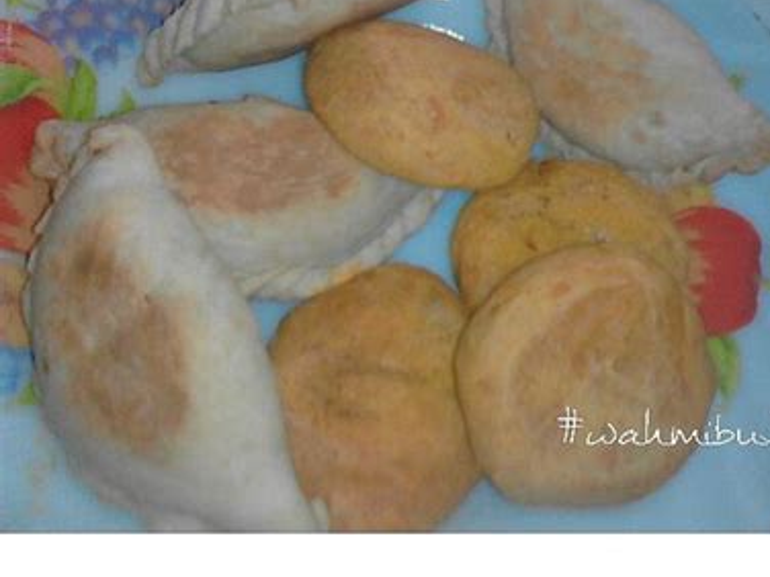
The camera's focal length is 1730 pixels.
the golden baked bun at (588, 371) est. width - 6.9 centimetres
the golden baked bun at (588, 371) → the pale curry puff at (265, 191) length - 9.7 centimetres
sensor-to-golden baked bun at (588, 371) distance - 43.2 centimetres
